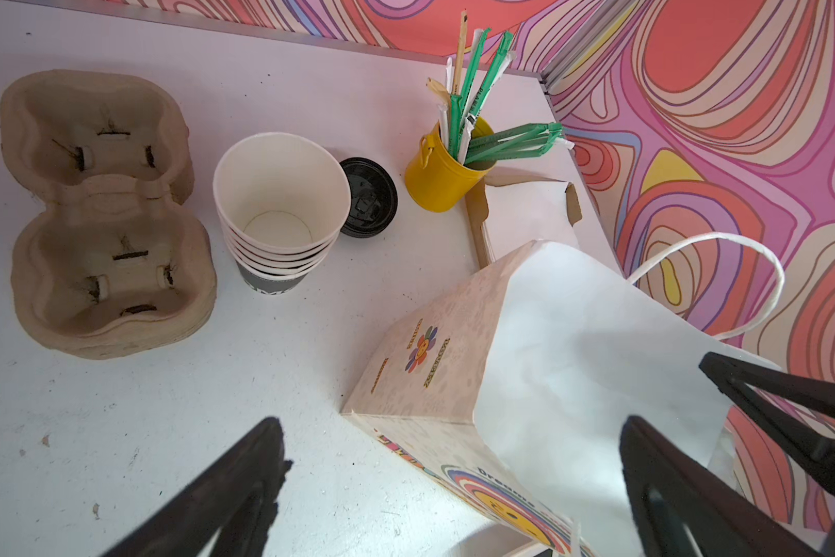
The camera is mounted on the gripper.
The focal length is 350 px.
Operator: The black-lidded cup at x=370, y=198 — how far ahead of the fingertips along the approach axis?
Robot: About 36.6 centimetres.
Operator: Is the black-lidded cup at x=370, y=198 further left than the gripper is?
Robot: Yes.
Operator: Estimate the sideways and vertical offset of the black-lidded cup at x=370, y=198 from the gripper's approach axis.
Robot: Left 10.4 centimetres, down 6.8 centimetres.
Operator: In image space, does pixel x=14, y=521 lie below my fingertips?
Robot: Yes.
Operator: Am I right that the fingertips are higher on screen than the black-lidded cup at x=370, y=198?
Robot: No.
